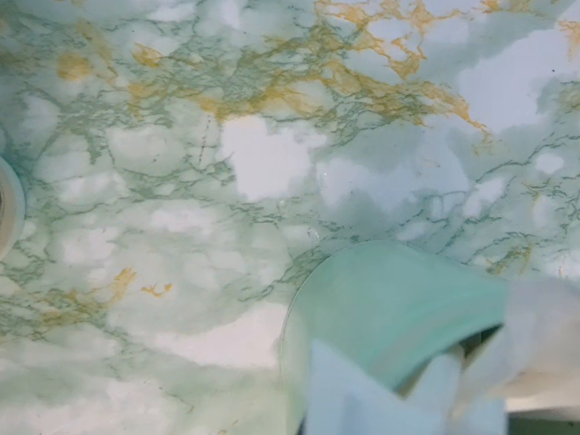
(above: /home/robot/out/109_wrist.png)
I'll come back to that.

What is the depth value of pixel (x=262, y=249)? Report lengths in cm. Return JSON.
{"value_cm": 24.7}
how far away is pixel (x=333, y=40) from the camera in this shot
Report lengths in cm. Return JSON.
{"value_cm": 24.5}
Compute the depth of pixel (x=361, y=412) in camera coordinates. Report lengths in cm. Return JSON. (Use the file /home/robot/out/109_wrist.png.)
{"value_cm": 8.7}
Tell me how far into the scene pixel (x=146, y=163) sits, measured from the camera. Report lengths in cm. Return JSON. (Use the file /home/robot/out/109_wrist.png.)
{"value_cm": 24.0}
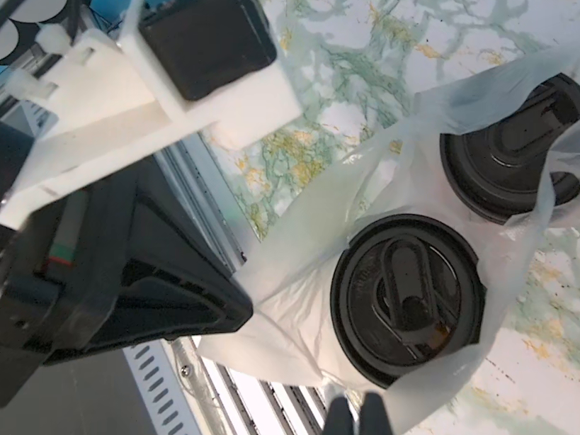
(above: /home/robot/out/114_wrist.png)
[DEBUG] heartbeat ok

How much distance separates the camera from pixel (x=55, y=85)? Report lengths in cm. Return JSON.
{"value_cm": 14.5}
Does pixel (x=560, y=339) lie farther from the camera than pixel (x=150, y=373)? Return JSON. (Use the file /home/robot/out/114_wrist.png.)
{"value": false}
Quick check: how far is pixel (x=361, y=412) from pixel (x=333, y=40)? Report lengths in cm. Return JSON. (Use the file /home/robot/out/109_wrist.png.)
{"value_cm": 19.9}
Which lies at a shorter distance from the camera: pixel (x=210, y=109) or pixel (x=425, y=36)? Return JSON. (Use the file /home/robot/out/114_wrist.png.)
{"value": "pixel (x=210, y=109)"}
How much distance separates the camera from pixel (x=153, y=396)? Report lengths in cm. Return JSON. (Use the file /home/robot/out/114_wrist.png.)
{"value_cm": 49.0}
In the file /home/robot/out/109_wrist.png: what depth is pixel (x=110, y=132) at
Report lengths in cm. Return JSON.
{"value_cm": 23.8}
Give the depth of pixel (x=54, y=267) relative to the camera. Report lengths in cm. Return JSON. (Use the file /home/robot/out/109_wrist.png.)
{"value_cm": 23.9}
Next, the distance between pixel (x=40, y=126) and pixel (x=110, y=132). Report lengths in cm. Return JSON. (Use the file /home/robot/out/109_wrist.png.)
{"value_cm": 3.1}
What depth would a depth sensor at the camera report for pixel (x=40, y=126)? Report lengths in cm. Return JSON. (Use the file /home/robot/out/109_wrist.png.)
{"value_cm": 23.5}
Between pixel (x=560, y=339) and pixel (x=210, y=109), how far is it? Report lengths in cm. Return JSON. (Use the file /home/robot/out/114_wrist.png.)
{"value_cm": 36.3}
